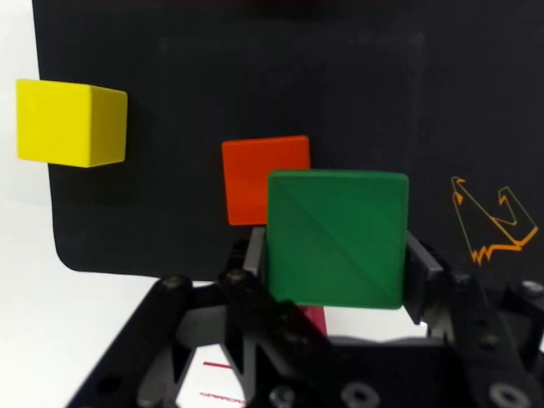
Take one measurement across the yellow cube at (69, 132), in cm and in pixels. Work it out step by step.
True span ≈ 4.9 cm
Edges: (68, 165), (72, 83)
Span in pixels = √((72 − 68)² + (165 − 83)²) = 82 px
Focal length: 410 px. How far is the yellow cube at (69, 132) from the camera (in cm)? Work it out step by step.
Depth = focal length × true span / span in pixels = 410 × 4.9 / 82 = 24.5 cm
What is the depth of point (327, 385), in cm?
7.8
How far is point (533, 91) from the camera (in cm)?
26.0
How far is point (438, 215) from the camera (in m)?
0.282
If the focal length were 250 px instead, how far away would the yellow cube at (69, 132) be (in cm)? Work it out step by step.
Depth = focal length × true span / span in pixels = 250 × 4.9 / 82 = 14.9 cm
